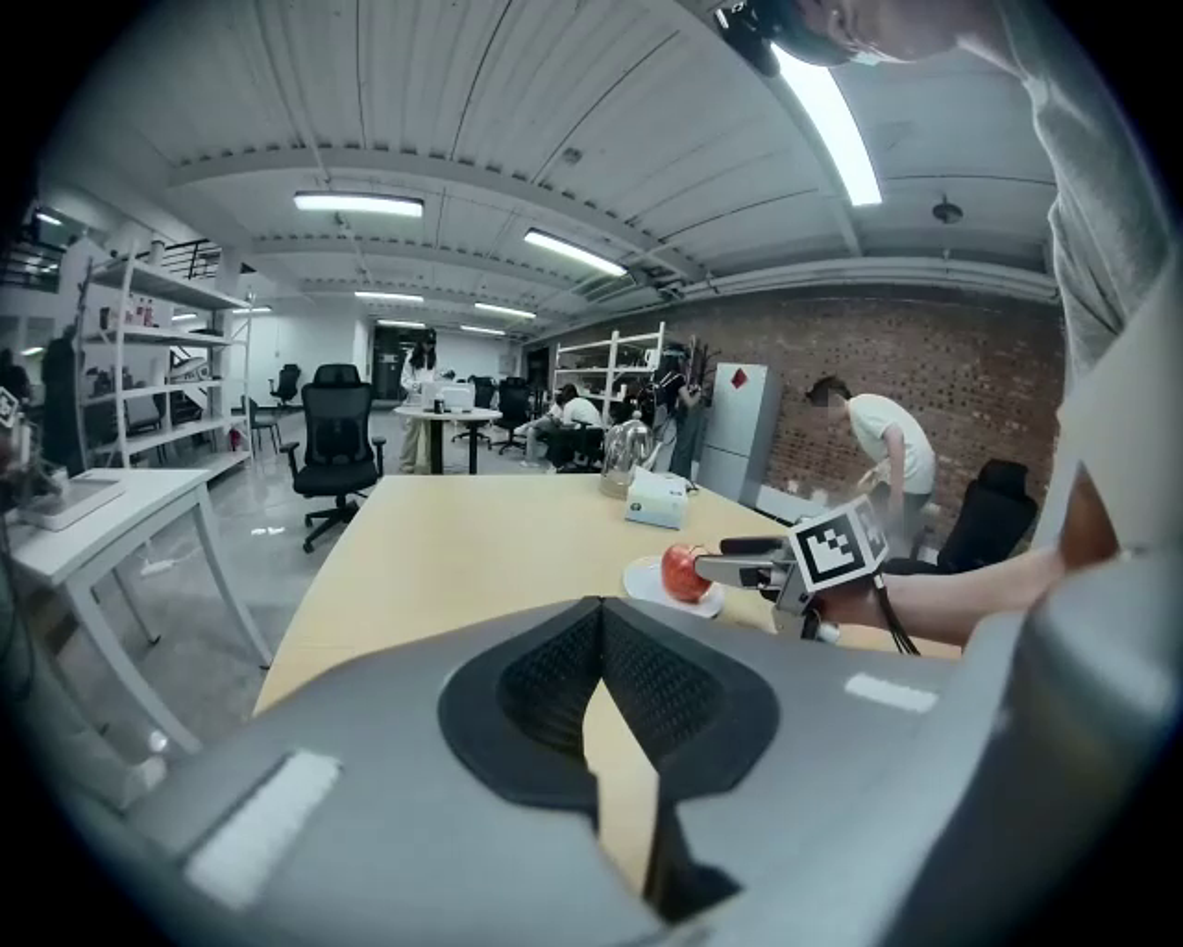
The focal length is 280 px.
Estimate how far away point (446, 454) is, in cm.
348.3
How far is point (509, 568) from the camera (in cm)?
39.3
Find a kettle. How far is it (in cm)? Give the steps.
Location: (631, 444)
Edge pixels: (601, 483), (647, 426)
Size in the image = √((647 − 601)² + (483 − 426)²) = 73 px
Actual size ≈ 20.5 cm
Depth = focal length × actual size ÷ size in the image = 280 × 20.5 ÷ 73 = 78.6 cm
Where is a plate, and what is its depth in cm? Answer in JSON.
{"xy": [642, 578], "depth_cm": 39.8}
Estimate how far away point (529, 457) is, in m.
3.48
